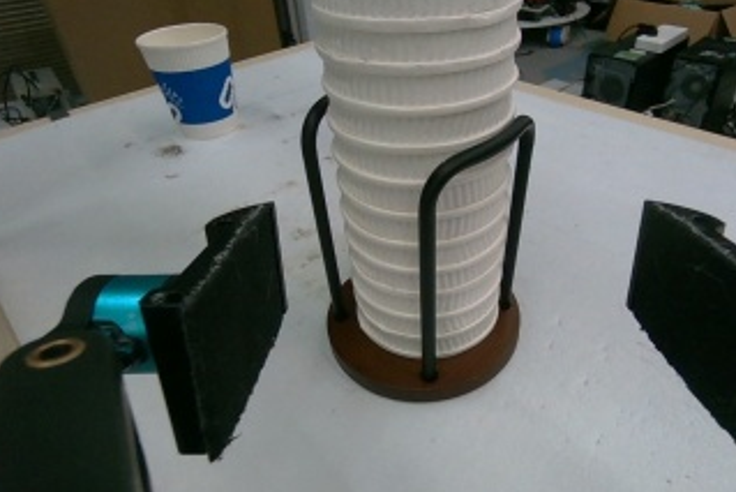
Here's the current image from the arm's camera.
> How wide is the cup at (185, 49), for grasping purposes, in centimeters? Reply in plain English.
Edge to edge, the cup at (185, 49) spans 6.5 cm.
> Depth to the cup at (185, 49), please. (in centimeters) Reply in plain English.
The cup at (185, 49) appears at a camera distance of 44.0 cm.
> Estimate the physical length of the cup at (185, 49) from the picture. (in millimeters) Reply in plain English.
Tip to tip, the cup at (185, 49) measures about 112 mm.
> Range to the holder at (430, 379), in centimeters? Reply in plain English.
The camera is separated from the holder at (430, 379) by 24.2 cm.
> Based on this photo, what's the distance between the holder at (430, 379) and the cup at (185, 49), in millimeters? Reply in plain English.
The distance separating the holder at (430, 379) and the cup at (185, 49) is roughly 378 mm.
